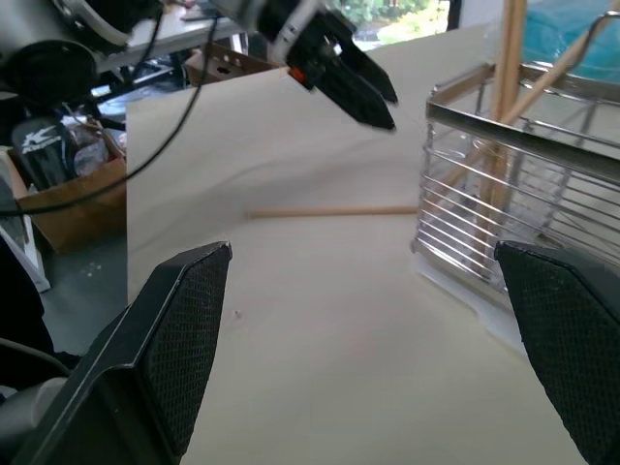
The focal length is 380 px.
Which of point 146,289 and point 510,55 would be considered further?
point 510,55

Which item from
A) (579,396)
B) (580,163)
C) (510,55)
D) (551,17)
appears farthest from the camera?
(551,17)

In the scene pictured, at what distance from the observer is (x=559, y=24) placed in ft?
1.672

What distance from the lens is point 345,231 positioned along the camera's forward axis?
1.154 feet

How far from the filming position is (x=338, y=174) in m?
0.420

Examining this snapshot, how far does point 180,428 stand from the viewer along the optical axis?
0.067m

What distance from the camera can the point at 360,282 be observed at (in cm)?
30.5

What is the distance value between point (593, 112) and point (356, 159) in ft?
0.781

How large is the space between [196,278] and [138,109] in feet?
2.027

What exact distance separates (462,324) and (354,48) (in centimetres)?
24.4

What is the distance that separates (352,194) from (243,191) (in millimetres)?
116

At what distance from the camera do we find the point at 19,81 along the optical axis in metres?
0.282

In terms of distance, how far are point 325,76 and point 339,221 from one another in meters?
0.129

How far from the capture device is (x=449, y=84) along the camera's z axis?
0.782 ft

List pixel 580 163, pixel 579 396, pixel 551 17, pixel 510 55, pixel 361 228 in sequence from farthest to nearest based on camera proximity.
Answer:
pixel 551 17
pixel 361 228
pixel 510 55
pixel 580 163
pixel 579 396

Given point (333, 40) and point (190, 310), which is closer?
point (190, 310)

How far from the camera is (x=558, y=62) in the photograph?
239 mm

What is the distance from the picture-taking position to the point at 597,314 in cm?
6.5

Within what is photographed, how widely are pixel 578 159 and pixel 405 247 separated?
6.55 inches

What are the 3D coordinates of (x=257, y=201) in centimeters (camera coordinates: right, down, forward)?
(-5.1, -3.3, 39.7)

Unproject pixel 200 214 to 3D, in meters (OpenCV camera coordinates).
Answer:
(-0.109, -0.020, 0.389)

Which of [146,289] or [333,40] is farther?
[333,40]

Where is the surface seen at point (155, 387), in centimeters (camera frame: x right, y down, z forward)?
(-2.4, 2.4, 5.9)
